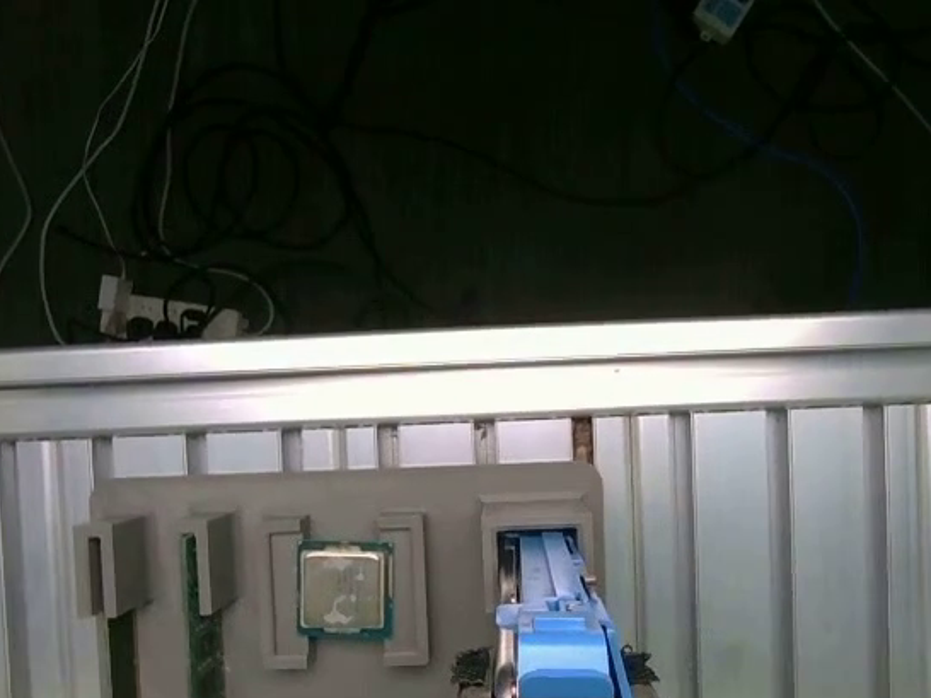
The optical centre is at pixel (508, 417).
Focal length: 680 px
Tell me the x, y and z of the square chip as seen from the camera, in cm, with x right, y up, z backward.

-6.3, -6.5, -25.6

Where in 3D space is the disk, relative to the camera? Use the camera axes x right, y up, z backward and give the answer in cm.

1.1, -4.5, -12.8

